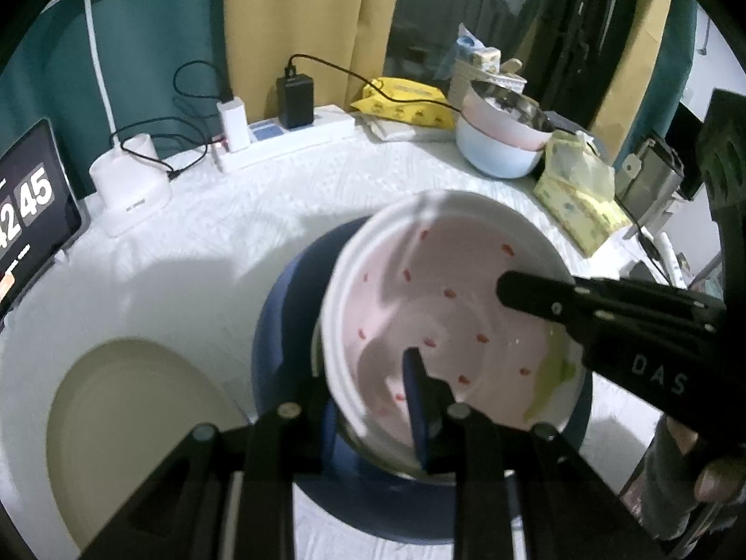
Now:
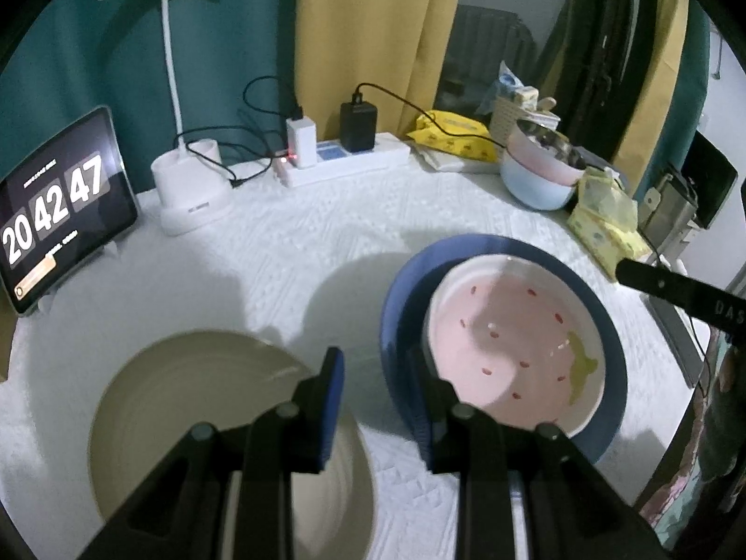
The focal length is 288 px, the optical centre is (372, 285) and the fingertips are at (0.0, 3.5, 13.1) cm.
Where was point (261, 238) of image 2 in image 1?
[190, 230]
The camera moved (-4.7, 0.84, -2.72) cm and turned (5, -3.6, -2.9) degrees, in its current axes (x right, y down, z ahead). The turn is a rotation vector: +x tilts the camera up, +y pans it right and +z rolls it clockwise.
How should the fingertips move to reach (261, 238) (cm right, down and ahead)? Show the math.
In image 1: (190, 230)
Lens distortion: too large to triangulate
Estimated depth ≈ 28.8 cm
Right of the camera ≈ -11.7 cm
Down from the camera ≈ -5.0 cm
From the fingertips = (right, down, depth) − fingertips = (-11.7, -5.0, 28.8) − (0.0, 3.5, 13.1) = (-11.7, -8.5, 15.7) cm
Between the fingers? no
